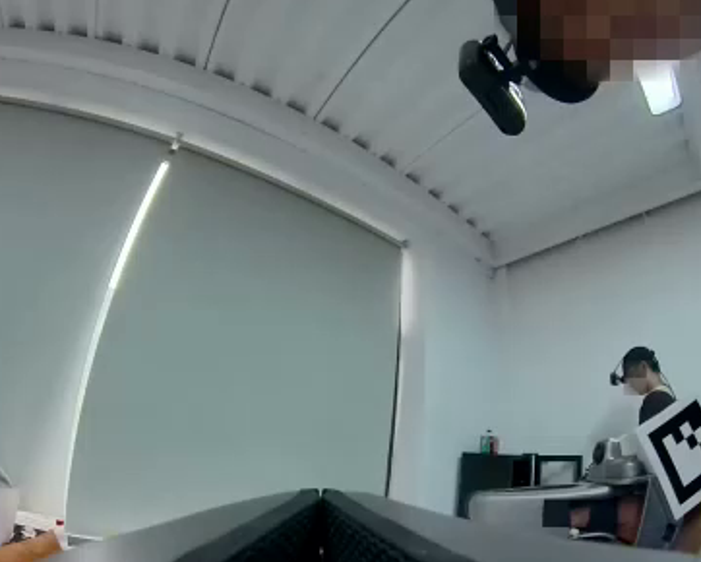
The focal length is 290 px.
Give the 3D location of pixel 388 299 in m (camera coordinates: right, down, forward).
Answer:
(0.263, 0.124, 2.035)

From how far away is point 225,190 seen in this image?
1.602 meters

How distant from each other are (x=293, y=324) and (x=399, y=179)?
1300 mm

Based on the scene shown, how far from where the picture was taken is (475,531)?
0.061 metres

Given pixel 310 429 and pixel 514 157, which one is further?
pixel 514 157

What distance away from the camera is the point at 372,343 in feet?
5.970

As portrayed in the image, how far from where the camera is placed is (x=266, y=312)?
1.477 m

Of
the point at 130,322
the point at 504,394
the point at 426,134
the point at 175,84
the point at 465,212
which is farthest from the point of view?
the point at 465,212

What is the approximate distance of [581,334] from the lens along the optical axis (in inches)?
75.18

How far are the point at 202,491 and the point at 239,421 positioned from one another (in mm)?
367

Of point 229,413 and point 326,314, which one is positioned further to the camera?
point 326,314

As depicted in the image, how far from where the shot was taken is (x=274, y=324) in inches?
58.12

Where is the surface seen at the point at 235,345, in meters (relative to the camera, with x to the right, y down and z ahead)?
(-0.557, 0.304, 1.316)

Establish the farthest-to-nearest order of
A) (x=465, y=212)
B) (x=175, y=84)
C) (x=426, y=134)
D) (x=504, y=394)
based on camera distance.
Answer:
(x=465, y=212) > (x=504, y=394) > (x=426, y=134) > (x=175, y=84)

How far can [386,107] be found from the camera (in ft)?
5.583

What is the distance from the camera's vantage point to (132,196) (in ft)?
4.209

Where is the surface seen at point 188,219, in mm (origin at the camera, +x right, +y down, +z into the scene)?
(-834, -349, 1414)

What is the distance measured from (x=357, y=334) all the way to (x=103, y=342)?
4.465 feet

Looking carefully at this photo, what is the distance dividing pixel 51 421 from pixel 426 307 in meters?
2.130

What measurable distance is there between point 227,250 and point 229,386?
0.709m

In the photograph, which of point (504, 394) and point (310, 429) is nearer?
point (310, 429)

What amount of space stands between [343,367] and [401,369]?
447 mm

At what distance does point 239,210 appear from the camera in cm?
160.5
